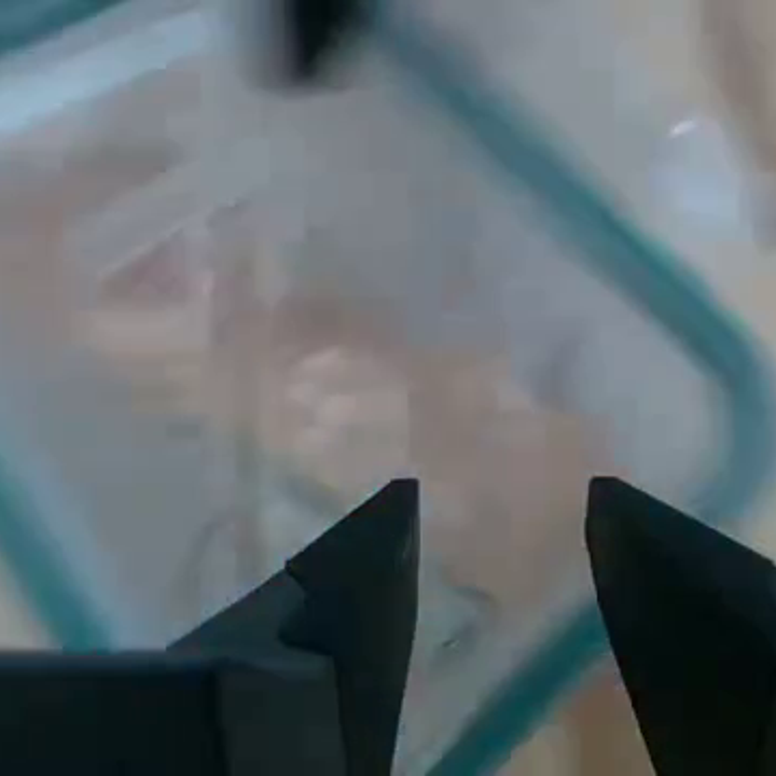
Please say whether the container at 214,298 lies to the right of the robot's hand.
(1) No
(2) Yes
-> 1
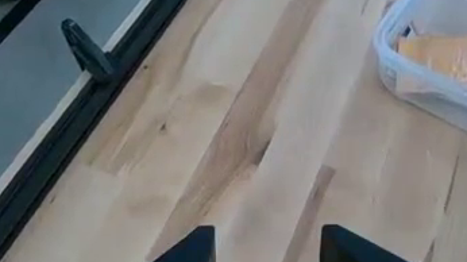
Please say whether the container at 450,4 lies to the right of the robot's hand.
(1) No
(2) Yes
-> 2
